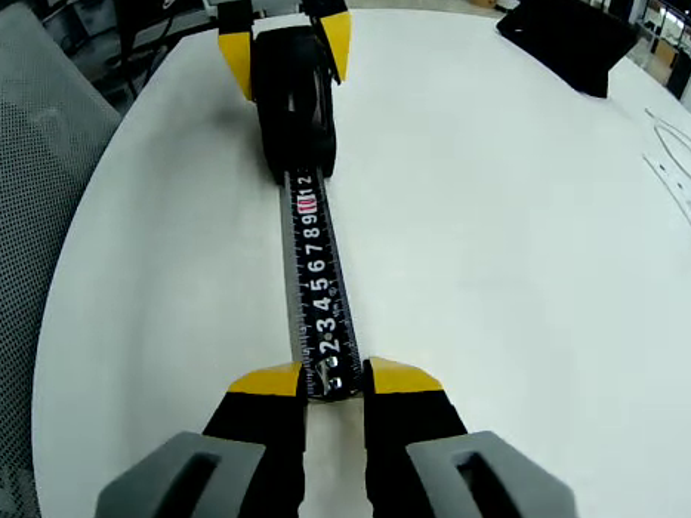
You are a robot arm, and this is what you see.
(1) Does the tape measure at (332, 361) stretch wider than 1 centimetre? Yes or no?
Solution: Yes.
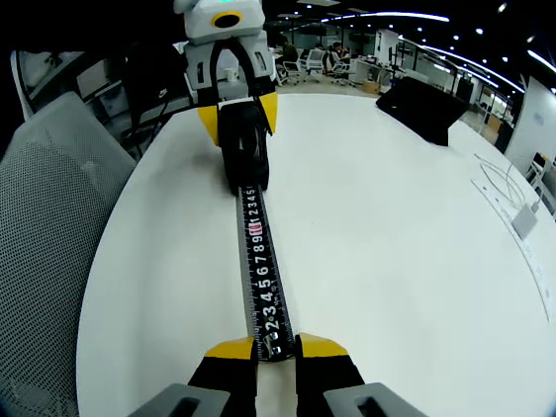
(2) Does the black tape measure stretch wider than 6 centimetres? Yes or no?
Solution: No.
